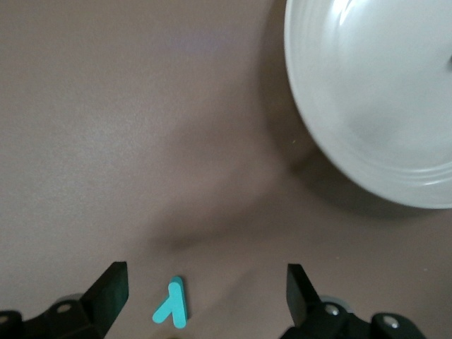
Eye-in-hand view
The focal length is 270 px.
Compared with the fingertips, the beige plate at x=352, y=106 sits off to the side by 3.6 in right.
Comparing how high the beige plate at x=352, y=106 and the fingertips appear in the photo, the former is higher.
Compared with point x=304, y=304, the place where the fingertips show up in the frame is higher.
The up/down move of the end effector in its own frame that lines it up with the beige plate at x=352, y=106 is 3.9 in up.
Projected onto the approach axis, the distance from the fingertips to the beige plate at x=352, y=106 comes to 0.8 in.
